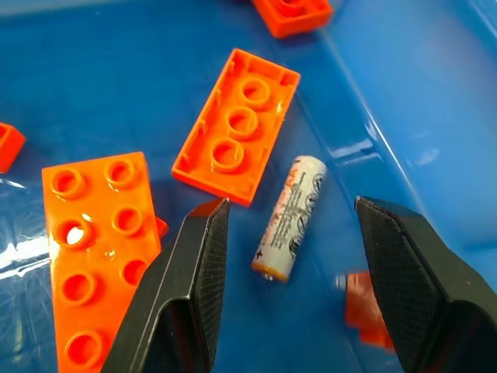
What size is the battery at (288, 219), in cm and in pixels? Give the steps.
Actual size ~ 5.1 cm
Edges: (267, 278), (311, 156)
Apparent size = sqrt((311 - 267)**2 + (278 - 156)**2) = 130 px
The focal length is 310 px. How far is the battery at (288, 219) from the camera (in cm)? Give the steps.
Depth = focal length * actual size / apparent size = 310 * 5.1 / 130 = 12.2 cm
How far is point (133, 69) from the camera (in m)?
0.14
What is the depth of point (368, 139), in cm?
14.4
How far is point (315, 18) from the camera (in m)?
0.15
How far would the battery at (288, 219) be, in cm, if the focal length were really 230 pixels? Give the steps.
Depth = focal length * actual size / apparent size = 230 * 5.1 / 130 = 9.0 cm
